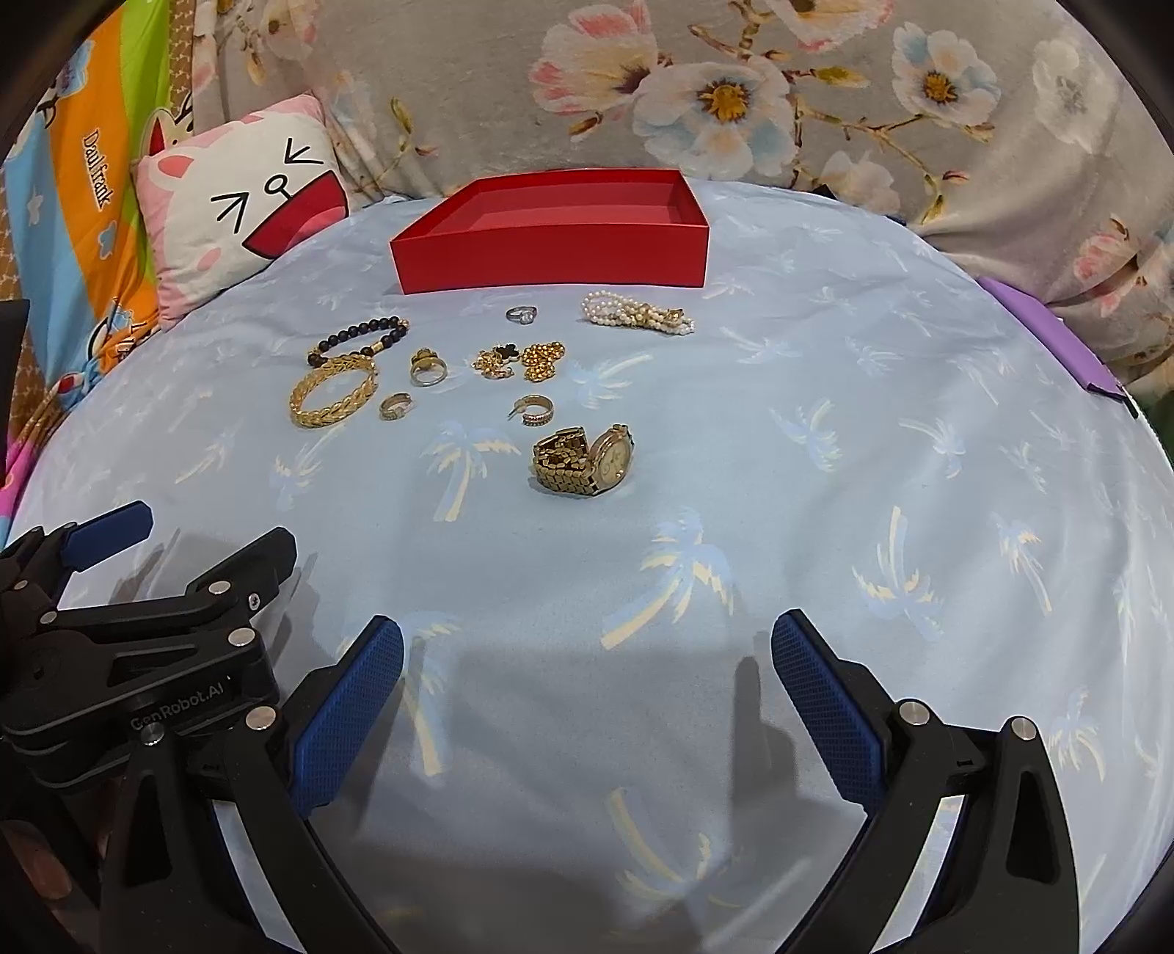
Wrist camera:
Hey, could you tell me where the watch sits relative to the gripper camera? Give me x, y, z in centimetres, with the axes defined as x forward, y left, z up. (16.9, 0.2, 1.2)
